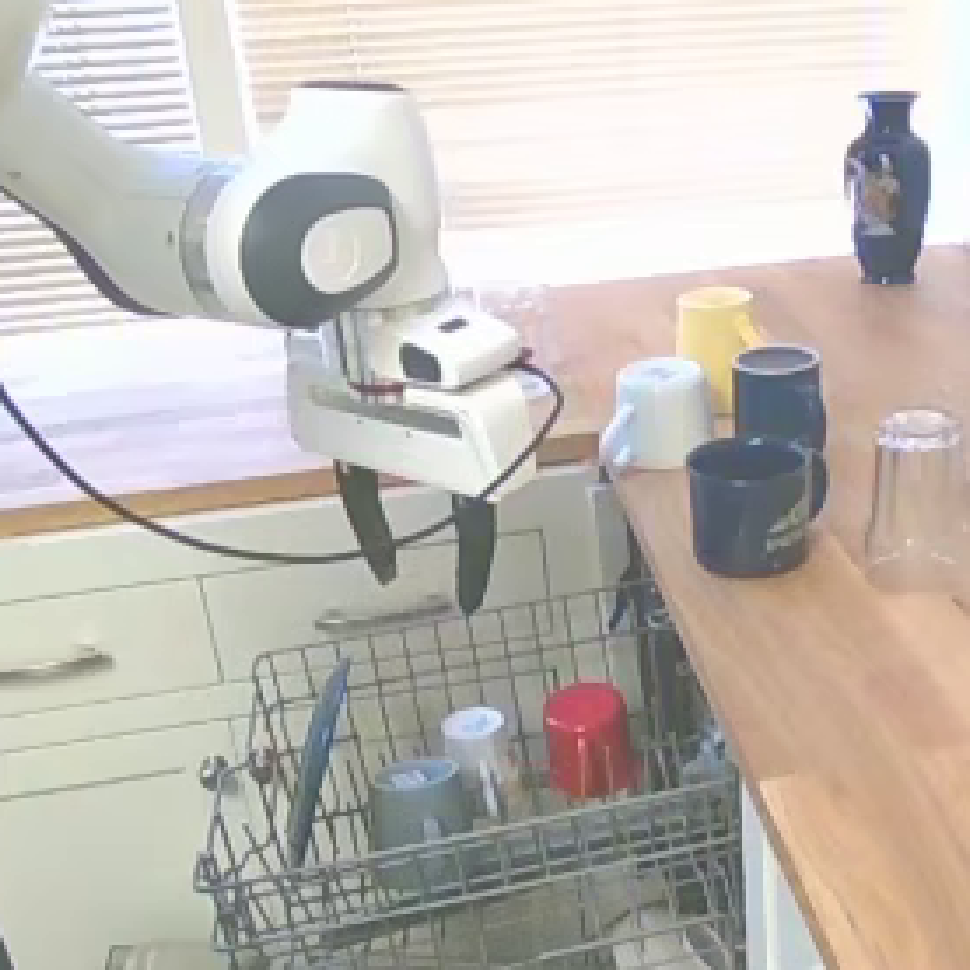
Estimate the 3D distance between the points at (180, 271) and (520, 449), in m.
0.228
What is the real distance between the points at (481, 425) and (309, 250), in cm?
15.2
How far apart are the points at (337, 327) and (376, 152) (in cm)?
11.3
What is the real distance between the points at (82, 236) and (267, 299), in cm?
12.5
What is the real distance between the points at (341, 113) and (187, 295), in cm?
13.7
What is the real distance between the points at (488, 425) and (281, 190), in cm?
18.7
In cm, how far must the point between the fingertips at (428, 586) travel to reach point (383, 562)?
4.1
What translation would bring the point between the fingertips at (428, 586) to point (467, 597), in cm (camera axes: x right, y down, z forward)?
3.3, 0.4, -3.9
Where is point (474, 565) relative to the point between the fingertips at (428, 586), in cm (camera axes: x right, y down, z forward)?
3.9, -1.8, -4.5
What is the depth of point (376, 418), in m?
0.908
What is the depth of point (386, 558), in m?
0.988
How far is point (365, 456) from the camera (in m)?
0.929
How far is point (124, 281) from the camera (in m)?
0.800
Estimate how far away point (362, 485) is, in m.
0.956
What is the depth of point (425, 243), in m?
0.856
